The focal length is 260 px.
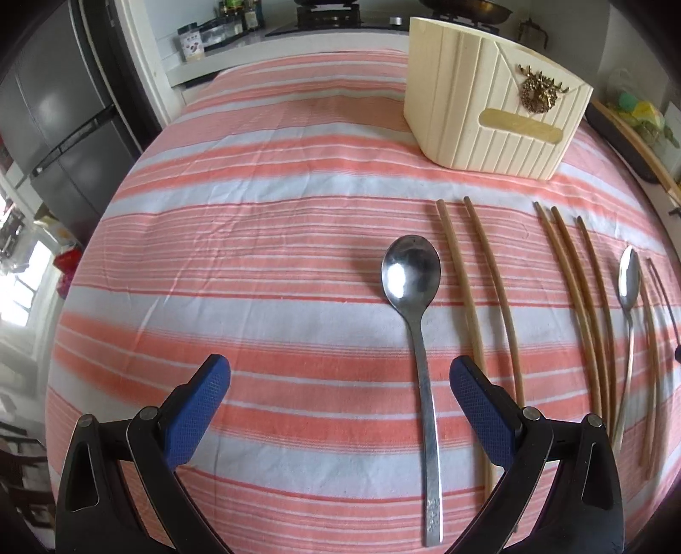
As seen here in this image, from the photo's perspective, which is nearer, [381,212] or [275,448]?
[275,448]

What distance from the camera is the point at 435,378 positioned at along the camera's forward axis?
12.6 cm

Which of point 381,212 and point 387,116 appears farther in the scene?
point 387,116

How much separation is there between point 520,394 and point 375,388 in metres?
0.087

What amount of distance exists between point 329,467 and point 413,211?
0.169 metres

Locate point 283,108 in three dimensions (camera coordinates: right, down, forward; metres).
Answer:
(-0.067, -0.212, 0.267)

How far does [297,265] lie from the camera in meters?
0.161

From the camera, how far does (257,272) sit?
0.161m

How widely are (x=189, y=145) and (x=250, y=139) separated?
3.52 inches

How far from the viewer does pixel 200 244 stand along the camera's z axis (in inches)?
6.87

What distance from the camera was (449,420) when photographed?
0.375 ft

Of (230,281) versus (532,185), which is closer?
(230,281)

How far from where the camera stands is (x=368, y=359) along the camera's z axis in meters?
0.133

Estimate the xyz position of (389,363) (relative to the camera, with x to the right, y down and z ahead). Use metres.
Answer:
(0.027, 0.043, 0.131)

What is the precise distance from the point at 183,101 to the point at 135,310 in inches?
25.79

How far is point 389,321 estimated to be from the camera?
0.467 ft

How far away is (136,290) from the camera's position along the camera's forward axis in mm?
159
